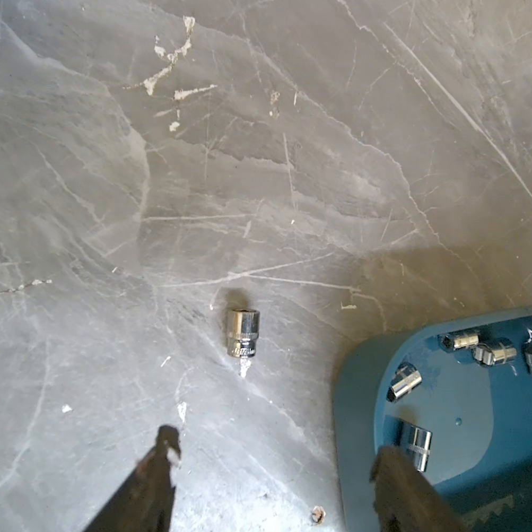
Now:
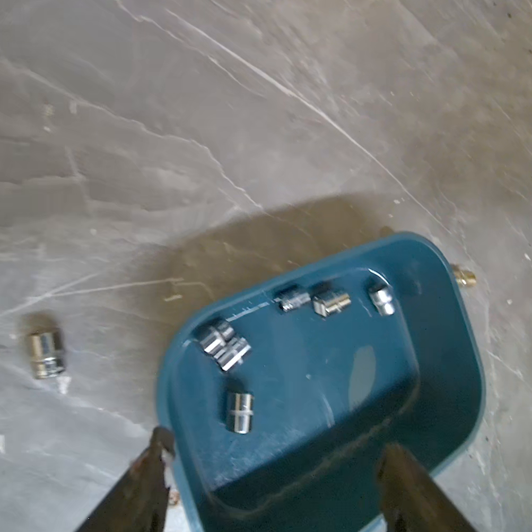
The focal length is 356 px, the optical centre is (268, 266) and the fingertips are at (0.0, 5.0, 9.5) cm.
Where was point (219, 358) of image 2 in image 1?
[395, 384]
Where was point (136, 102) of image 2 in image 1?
[346, 106]
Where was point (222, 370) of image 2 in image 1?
[394, 396]
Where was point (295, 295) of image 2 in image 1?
[464, 336]
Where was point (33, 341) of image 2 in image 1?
[236, 318]
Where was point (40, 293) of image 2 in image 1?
[240, 270]
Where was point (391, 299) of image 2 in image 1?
out of view
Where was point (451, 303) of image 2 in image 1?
out of view
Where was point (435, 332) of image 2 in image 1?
out of view
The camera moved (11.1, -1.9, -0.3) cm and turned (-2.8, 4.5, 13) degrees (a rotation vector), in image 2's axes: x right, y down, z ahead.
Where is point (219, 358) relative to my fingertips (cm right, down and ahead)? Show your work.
In image 1: (395, 384)
Lens distortion: small
With the camera's turn undone = (395, 384) rotated by (2.8, -4.5, -13) degrees = (383, 335)
Parallax in x = 383 - 219 = 164 px
Pixels from centre = 383 - 268 = 115 px
Depth = (focal length · move right - pixels from centre · move ahead) / parallax = (356 · 11.1 - 115 · (-0.3)) / 164 = (3951.6 - (-34.5)) / 164 = 3986.1 / 164 = 24.3 cm
Right of the camera ≈ -3.4 cm
Down from the camera ≈ 5.9 cm
From the fingertips = (right, down, depth) - fingertips = (-3.4, 5.9, 24.3) - (0.0, 5.0, 9.5) = (-3.4, 0.9, 14.8) cm
Between the fingers? no
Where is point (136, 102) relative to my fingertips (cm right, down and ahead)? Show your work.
In image 1: (346, 106)
Lens distortion: small
With the camera's turn undone = (346, 106) rotated by (2.8, -4.5, -13) degrees = (279, 76)
Parallax in x = 279 - 136 = 143 px
Pixels from centre = 279 - 268 = 11 px
Depth = (focal length · move right - pixels from centre · move ahead) / parallax = (356 · 11.1 - 11 · (-0.3)) / 143 = (3951.6 - (-3.3)) / 143 = 3954.9 / 143 = 27.7 cm
Right of the camera ≈ -10.3 cm
Down from the camera ≈ -11.9 cm
From the fingertips = (right, down, depth) - fingertips = (-10.3, -11.9, 27.7) - (0.0, 5.0, 9.5) = (-10.3, -16.9, 18.2) cm
Between the fingers? no
